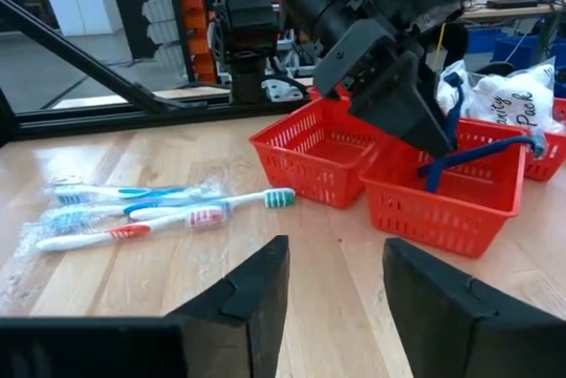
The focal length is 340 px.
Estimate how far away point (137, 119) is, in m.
0.503
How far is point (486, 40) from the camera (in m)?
3.454
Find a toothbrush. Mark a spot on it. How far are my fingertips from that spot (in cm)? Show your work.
Where the fingertips would meet: pixel (334, 247), depth ≈ 10.9 cm
Toothbrush: pixel (200, 216), depth ≈ 31.0 cm
Forward = object depth - fingertip depth = 31.0 - 10.9 = 20.1 cm
Right of the fingertips ≈ -10.2 cm
Down from the fingertips ≈ 0.6 cm
Straight-line distance = √(forward² + right² + down²) = √(20.1² + (-10.2)² + 0.6²) = 22.5 cm
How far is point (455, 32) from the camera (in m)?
2.590
